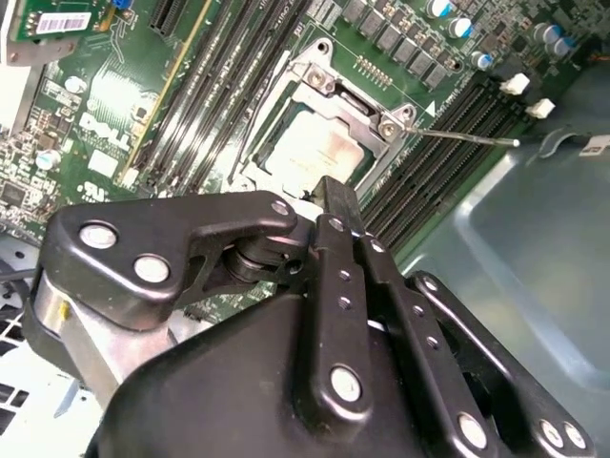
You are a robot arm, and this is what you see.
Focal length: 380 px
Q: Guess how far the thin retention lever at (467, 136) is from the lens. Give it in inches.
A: 6.2 in
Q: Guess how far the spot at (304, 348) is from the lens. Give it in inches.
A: 2.7 in
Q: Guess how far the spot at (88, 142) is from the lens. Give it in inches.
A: 7.9 in
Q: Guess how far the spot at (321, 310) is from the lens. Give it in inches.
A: 3.0 in
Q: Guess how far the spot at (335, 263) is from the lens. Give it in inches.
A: 3.8 in
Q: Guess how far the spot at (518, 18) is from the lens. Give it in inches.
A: 7.1 in
